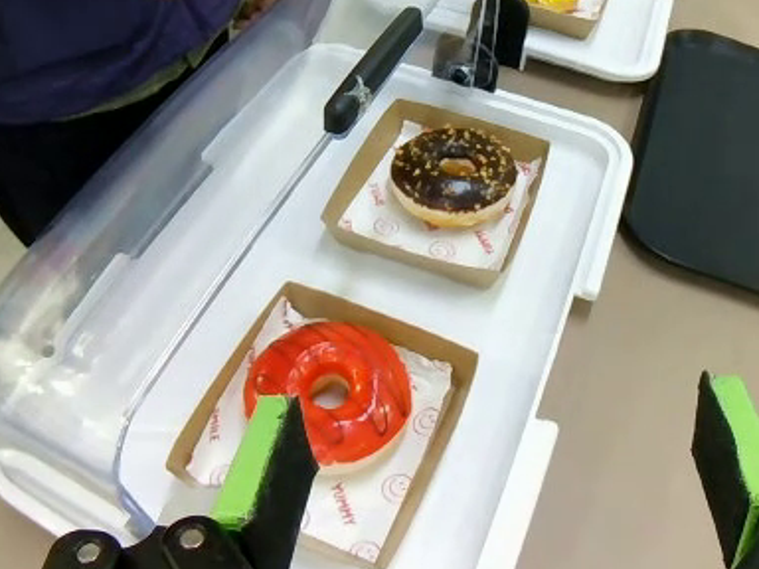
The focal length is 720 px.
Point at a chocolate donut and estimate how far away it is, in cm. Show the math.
Location: (453, 174)
Edges: (392, 176), (516, 176)
Size in pixels = 516 - 392 = 124 px
Actual size ≈ 9.1 cm
Distance = focal length * actual size / size in pixels = 720 * 9.1 / 124 = 52.8 cm
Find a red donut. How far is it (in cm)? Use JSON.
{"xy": [321, 354], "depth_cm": 39.6}
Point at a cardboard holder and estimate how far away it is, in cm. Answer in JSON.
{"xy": [313, 303], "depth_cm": 44.0}
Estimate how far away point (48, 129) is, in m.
0.61
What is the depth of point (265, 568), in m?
0.10
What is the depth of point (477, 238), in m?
0.52
